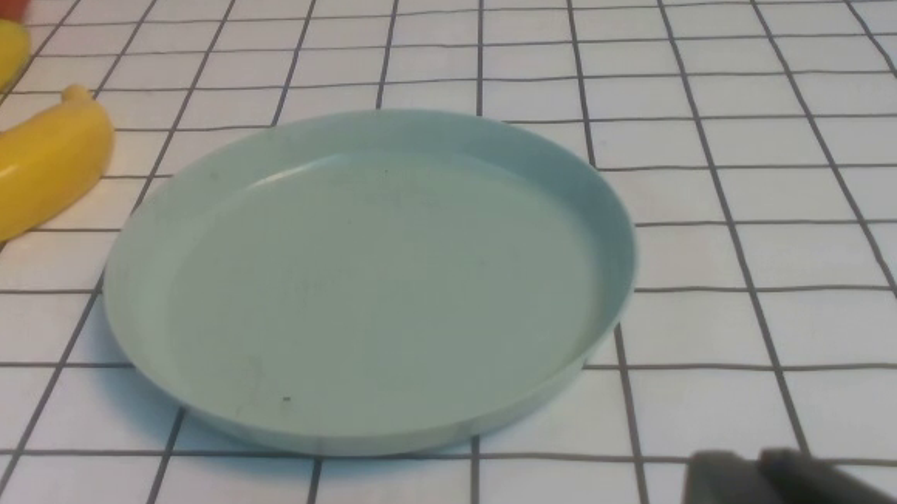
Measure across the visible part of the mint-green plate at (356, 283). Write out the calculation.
Real span ≈ 19.4 cm
Opposite edges: (105, 282), (631, 282)
Apparent span = 631 − 105 = 526 px
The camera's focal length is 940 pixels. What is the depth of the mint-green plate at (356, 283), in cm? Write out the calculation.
Distance from the camera = focal length × real span / apparent span = 940 × 19.4 / 526 = 34.7 cm
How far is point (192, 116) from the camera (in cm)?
48.6
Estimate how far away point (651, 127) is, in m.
0.45
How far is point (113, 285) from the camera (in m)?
0.35
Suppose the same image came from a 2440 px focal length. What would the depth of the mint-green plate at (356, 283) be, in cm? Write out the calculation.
Distance from the camera = focal length × real span / apparent span = 2440 × 19.4 / 526 = 90.0 cm
